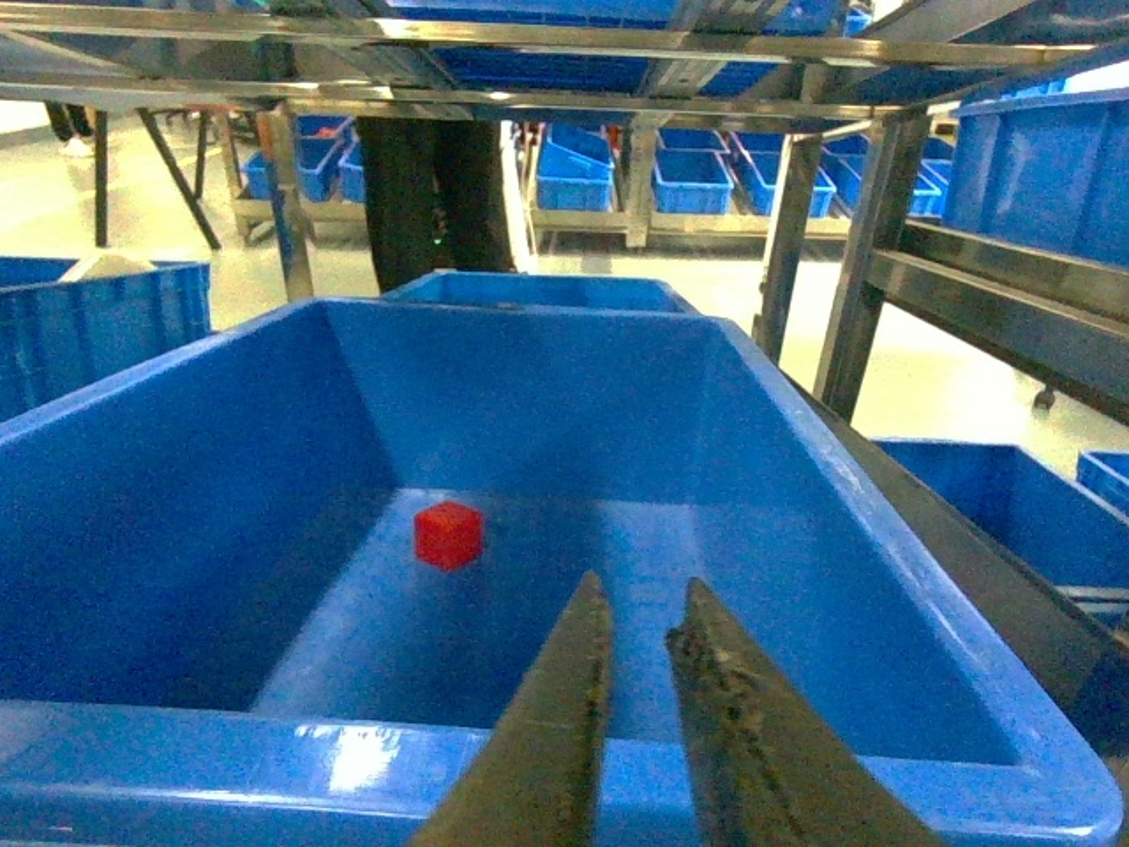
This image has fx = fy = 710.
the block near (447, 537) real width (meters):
0.049
